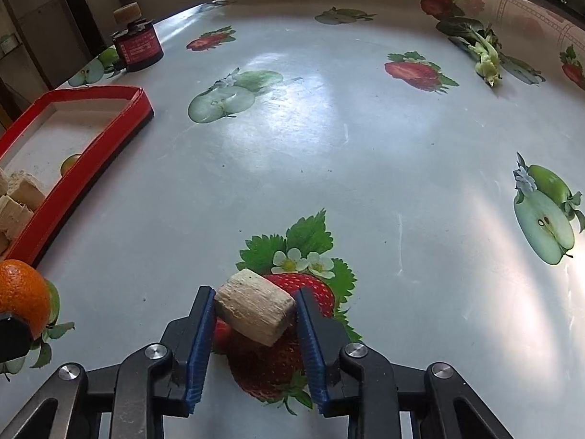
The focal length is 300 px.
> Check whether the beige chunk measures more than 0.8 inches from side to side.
yes
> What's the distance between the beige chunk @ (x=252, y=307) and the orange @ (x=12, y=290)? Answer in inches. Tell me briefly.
Best guess: 3.8 inches.
